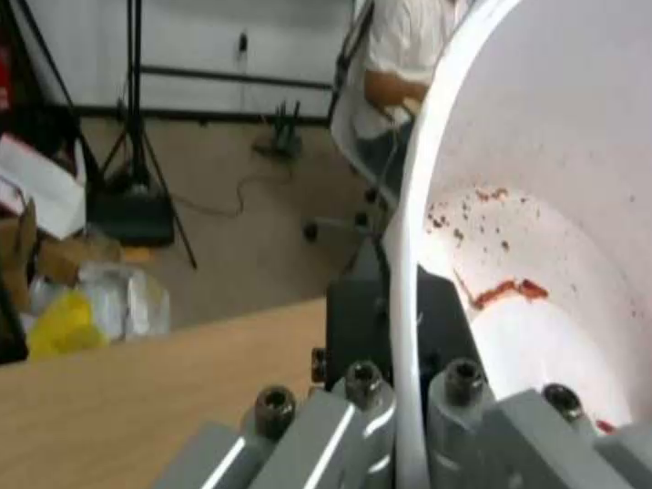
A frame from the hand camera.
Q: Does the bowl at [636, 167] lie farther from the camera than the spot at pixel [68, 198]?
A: No
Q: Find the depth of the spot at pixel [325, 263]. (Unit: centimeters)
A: About 236.9 centimeters from the camera.
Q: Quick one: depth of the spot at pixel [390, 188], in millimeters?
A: About 1914 millimeters.
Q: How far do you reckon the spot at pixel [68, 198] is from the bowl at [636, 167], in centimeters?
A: Estimated: 181.6 centimeters.
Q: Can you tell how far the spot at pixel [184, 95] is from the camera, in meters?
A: The camera is 2.843 meters from the spot at pixel [184, 95].
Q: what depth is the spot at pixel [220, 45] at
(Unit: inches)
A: 111.5 inches from the camera.
